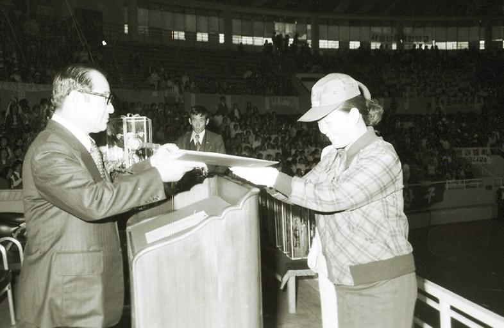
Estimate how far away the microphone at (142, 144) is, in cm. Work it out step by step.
Edge pixels: (126, 141), (158, 149)
True size parallel to the image plane ≈ 21.6 cm
Size in pixels = √((158 - 126)² + (149 - 141)²) = 33 px
Focal length ≈ 440 px
Distance = focal length × true size / size in pixels = 440 × 21.6 / 33 = 288.0 cm
